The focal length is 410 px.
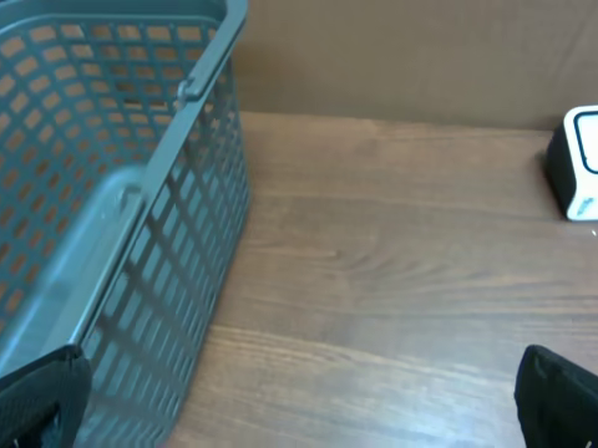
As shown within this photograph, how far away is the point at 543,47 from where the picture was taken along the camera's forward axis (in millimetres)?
508

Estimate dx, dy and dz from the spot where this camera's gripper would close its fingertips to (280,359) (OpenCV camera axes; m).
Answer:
(-0.018, 0.115, 0.349)

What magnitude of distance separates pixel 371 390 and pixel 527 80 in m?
0.456

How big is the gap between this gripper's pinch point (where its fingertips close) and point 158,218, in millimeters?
213

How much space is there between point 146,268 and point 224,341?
208mm

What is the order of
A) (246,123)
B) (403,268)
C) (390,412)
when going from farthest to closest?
(246,123)
(403,268)
(390,412)

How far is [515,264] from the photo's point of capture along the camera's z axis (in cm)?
48.6

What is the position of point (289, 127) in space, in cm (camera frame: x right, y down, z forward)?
(-1.5, -15.7, 65.9)

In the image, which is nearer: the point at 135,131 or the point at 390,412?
the point at 390,412

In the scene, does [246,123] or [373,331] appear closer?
[373,331]

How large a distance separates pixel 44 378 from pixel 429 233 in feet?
1.623

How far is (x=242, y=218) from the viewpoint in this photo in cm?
51.0

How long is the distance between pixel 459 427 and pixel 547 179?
0.357 meters

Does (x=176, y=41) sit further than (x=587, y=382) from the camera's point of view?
Yes

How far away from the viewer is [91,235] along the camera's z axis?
558 mm

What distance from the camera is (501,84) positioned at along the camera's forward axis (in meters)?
0.562

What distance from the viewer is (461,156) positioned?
1.940 feet

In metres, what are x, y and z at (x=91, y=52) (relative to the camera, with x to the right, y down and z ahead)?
(-0.240, -0.198, 0.463)

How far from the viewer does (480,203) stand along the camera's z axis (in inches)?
21.27

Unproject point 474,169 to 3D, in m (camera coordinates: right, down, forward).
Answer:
(0.249, -0.077, 0.575)

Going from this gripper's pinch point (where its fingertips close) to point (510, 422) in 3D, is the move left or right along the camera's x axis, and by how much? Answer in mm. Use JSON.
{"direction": "right", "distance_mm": 48}

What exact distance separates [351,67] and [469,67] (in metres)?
0.162

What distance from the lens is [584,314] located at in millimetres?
444

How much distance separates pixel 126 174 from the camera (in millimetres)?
609

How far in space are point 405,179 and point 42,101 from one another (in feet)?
1.555

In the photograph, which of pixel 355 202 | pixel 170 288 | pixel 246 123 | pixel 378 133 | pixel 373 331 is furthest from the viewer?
pixel 246 123

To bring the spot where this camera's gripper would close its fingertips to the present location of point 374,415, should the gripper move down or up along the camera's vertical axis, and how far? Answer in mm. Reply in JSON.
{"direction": "down", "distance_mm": 158}
